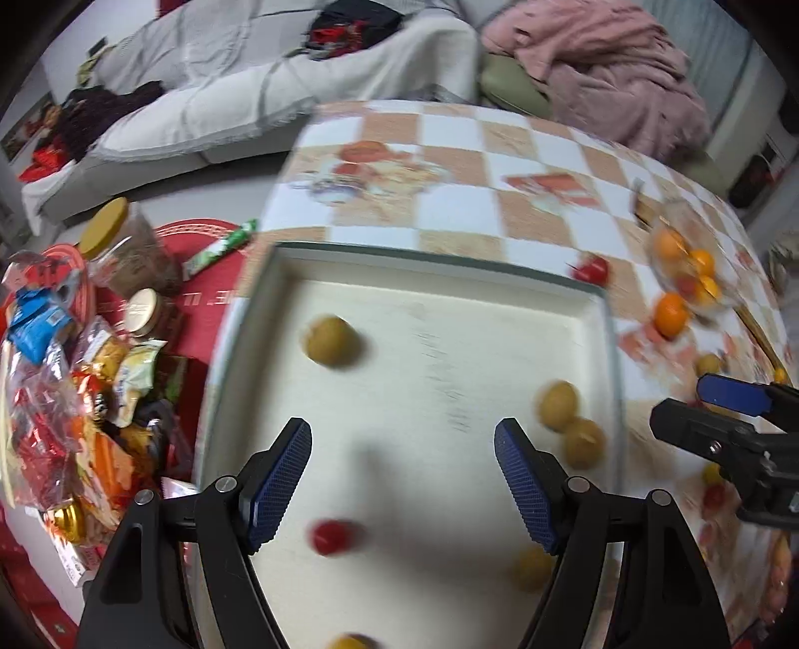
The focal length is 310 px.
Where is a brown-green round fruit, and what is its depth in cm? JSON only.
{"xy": [331, 341], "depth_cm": 15.8}
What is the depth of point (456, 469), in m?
0.150
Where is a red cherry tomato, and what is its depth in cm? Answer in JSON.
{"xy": [331, 537], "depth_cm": 11.9}
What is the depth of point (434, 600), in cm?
11.9
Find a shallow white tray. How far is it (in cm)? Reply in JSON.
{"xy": [464, 339], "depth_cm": 18.0}
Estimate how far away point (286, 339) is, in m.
0.177
